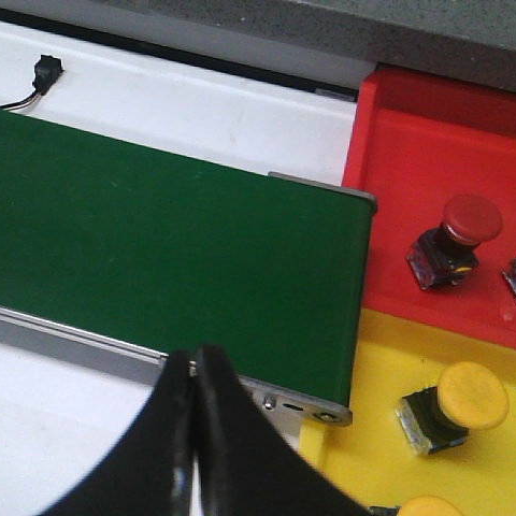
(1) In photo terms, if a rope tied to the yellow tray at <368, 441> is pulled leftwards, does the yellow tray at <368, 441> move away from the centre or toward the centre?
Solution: Toward the centre
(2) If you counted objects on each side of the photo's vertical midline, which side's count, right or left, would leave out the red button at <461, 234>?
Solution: Left
